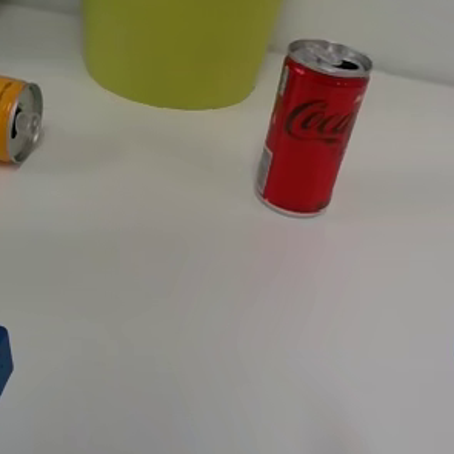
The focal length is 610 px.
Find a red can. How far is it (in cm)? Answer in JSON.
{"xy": [311, 128], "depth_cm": 35.7}
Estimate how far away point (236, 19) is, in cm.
46.5
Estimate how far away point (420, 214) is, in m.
0.425
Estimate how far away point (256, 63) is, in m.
0.522
